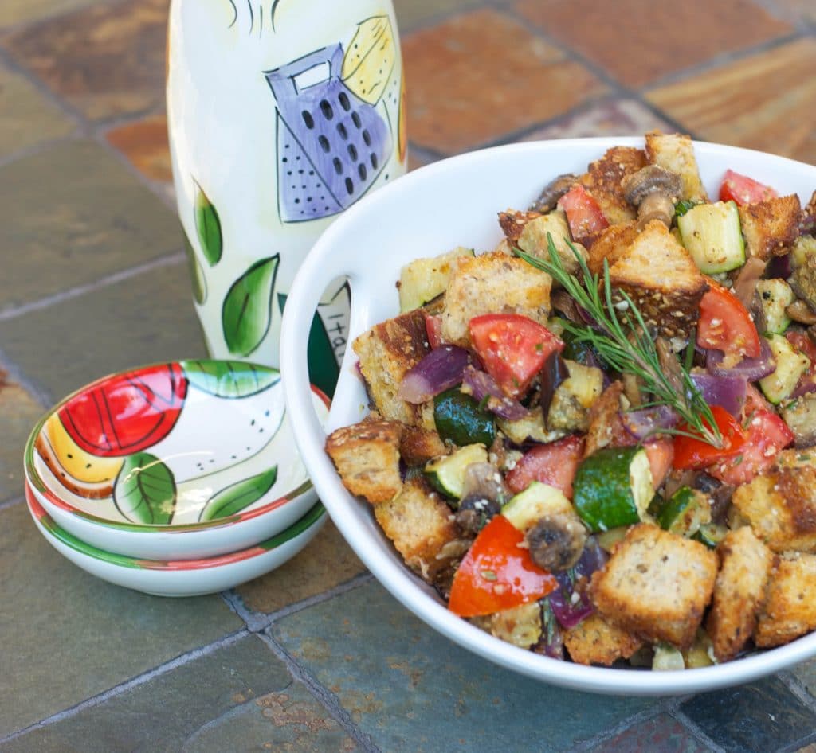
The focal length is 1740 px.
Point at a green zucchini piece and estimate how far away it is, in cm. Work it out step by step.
Position in the image: (613, 487)
Endpoints: (586, 523), (643, 449)
Size in pixels = sqrt((643 - 586)^2 + (523 - 449)^2) = 93 px
Real size: about 3.1 cm
Distance = focal length * real size / size in pixels = 1740 * 3.1 / 93 = 58.0 cm
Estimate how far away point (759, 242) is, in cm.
63.5
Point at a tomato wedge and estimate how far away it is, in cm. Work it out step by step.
Position in the image: (498, 573)
Endpoints: (452, 611), (526, 549)
Size in pixels = sqrt((526 - 452)^2 + (611 - 549)^2) = 97 px
Real size: about 3.2 cm
Distance = focal length * real size / size in pixels = 1740 * 3.2 / 97 = 57.4 cm
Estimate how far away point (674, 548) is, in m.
0.562
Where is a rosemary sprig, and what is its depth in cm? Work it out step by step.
Position in the image: (627, 342)
Endpoints: (519, 249), (720, 445)
Size in pixels = sqrt((720 - 519)^2 + (445 - 249)^2) = 281 px
Real size: about 9.7 cm
Distance = focal length * real size / size in pixels = 1740 * 9.7 / 281 = 60.1 cm
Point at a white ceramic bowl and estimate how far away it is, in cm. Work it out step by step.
Position in the image: (171, 460)
Endpoints: (25, 468), (296, 453)
Size in pixels = sqrt((296 - 25)^2 + (468 - 453)^2) = 271 px
Real size: about 11.3 cm
Distance = focal length * real size / size in pixels = 1740 * 11.3 / 271 = 72.6 cm
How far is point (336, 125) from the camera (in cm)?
71.0
